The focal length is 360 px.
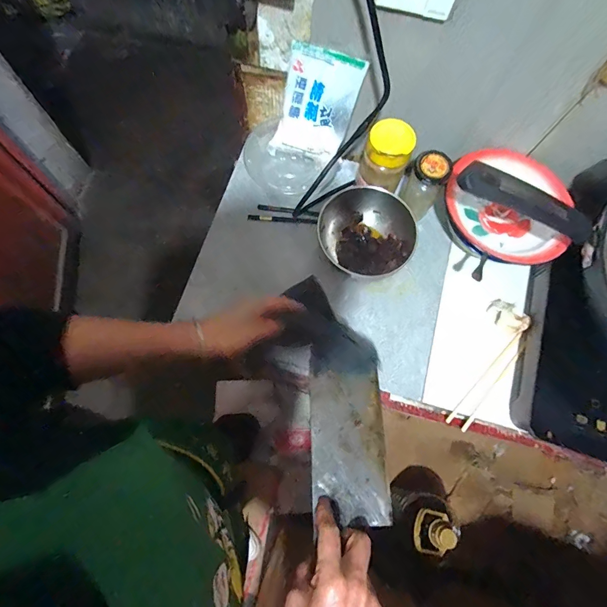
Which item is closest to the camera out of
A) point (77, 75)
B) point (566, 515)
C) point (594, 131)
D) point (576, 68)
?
point (576, 68)

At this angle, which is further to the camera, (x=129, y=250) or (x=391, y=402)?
(x=129, y=250)

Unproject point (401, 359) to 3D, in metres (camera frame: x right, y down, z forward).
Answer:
(0.148, 0.085, 0.551)

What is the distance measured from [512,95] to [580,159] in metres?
0.227

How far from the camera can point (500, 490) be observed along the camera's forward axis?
3.737ft

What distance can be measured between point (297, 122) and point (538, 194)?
32.5 cm

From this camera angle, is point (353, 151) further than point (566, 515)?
No

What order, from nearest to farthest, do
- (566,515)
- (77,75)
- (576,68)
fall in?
(576,68) → (77,75) → (566,515)

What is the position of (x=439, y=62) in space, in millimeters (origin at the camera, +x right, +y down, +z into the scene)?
(172, -304, 459)

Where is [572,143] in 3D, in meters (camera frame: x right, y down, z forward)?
(0.450, -0.267, 0.609)

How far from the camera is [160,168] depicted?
1.155 metres

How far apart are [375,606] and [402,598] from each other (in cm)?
38.9

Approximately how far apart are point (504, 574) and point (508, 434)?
3.311 ft

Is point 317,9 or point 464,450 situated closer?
point 317,9

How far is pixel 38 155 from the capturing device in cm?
115.0

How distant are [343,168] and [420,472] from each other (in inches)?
38.49

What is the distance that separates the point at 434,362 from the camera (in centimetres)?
56.8

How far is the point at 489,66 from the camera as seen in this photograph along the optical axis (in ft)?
1.487

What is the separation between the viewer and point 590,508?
1110 millimetres

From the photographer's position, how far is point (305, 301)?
0.542 meters

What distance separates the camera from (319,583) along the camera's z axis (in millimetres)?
322

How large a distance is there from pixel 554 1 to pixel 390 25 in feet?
0.556

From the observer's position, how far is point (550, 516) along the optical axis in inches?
44.31
